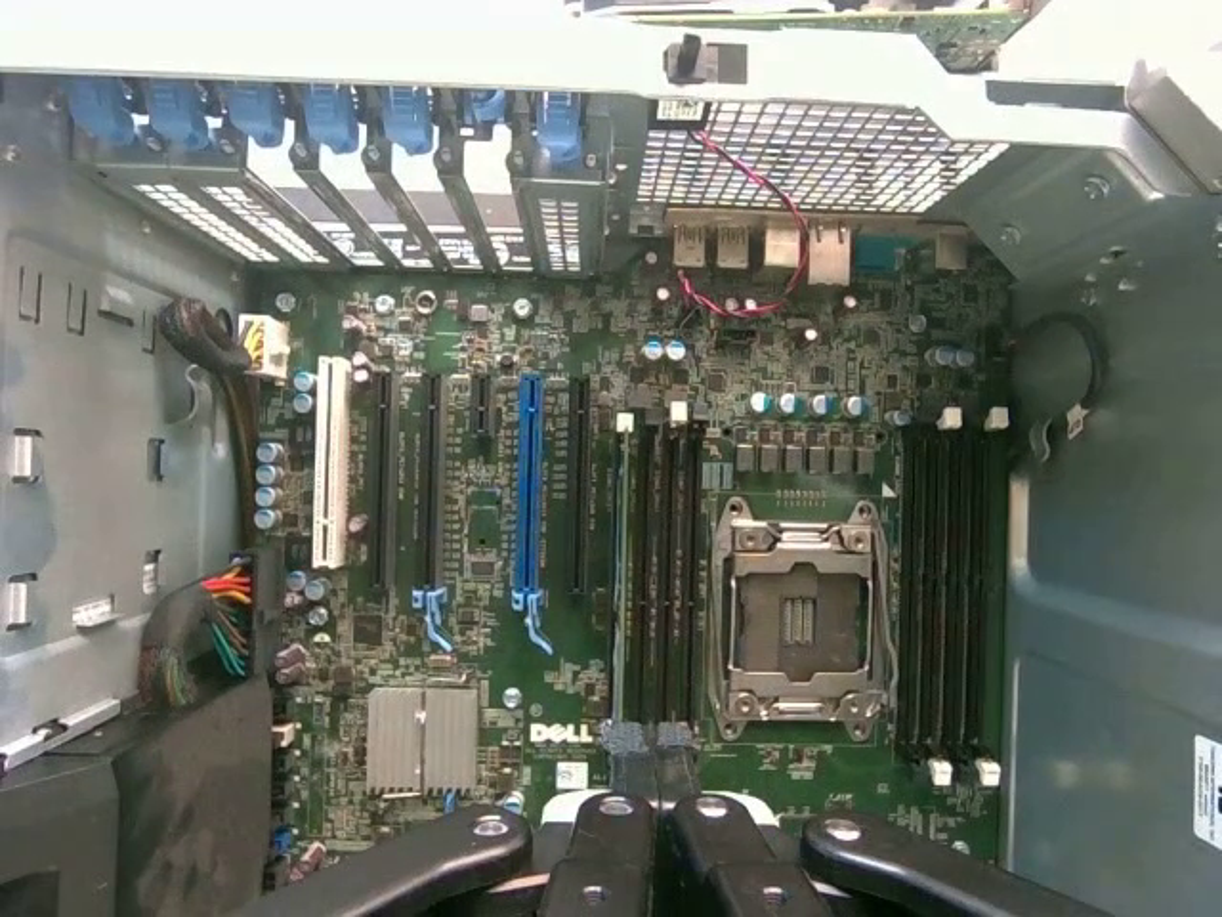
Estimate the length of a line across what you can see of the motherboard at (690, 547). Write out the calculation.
True size ≈ 30.5 cm
Edge pixels: (287, 547), (995, 547)
Size in the image = 995 - 287 = 708 px
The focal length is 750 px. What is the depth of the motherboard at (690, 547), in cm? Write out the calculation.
Depth = focal length · true size / size in the image = 750 · 30.5 / 708 = 32.3 cm
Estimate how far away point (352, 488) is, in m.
0.321
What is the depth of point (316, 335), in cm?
32.1
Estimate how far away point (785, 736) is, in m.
0.326
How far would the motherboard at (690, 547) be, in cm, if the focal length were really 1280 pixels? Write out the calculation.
Depth = focal length · true size / size in the image = 1280 · 30.5 / 708 = 55.1 cm
